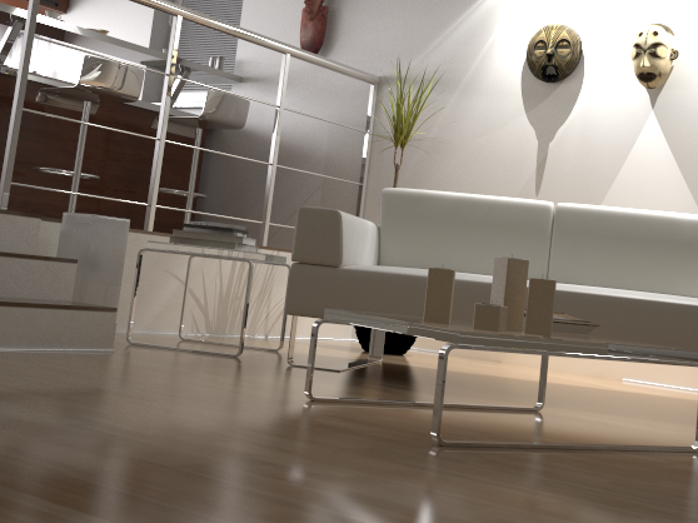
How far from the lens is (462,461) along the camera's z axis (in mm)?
2253

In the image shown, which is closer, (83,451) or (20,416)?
(83,451)

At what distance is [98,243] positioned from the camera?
4376 mm

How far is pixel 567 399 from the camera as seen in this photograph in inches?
152

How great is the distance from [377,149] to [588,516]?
450 cm

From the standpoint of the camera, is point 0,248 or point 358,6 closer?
point 0,248

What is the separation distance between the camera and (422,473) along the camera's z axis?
6.75 ft

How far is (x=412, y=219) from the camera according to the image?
4.52m

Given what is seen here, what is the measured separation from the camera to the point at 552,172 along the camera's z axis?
5476 millimetres

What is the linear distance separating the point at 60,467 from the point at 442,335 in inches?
38.7

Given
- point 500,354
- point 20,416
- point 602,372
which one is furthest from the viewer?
point 500,354

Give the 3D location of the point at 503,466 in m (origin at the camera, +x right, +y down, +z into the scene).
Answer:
(0.31, 0.41, 2.24)

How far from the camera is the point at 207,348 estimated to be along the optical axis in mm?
4514

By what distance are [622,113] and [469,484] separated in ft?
11.9

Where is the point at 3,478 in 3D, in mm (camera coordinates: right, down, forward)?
(-497, 308, 1665)

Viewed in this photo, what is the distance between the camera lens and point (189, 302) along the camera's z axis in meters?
5.21

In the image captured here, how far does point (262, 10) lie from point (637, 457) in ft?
16.0

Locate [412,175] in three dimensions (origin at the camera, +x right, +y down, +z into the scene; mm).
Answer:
(349, -473, 6014)

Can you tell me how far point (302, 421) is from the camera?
2615 mm

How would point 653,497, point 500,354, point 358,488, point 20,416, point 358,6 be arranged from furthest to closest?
point 358,6 → point 500,354 → point 20,416 → point 653,497 → point 358,488

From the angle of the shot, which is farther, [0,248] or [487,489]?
[0,248]

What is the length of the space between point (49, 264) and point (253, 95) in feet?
10.0

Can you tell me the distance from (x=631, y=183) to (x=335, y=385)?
2.32m
